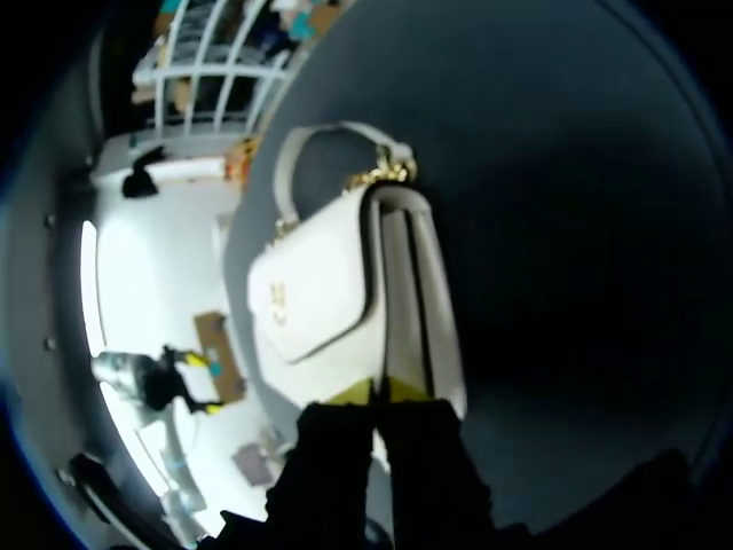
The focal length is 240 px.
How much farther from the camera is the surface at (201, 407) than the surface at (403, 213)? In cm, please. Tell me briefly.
About 20.1 centimeters further away.
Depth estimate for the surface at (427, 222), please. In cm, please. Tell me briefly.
11.9 centimeters or so.
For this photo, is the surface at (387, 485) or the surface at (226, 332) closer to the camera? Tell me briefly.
The surface at (387, 485), it seems.
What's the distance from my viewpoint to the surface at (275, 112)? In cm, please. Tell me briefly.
Close to 26.1 centimeters.
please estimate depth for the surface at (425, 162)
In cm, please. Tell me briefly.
I'd estimate 11.7 centimeters.
